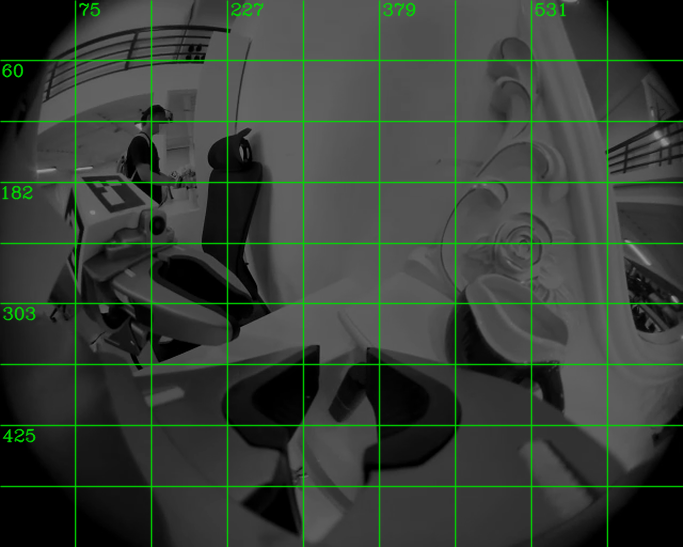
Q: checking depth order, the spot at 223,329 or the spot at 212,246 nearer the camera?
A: The spot at 223,329
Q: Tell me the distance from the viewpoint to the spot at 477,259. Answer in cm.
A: Approximately 14.9 cm
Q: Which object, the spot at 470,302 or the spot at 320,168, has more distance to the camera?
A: The spot at 320,168
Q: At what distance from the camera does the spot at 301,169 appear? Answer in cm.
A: Approximately 37.8 cm
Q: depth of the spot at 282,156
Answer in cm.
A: Approximately 42.4 cm
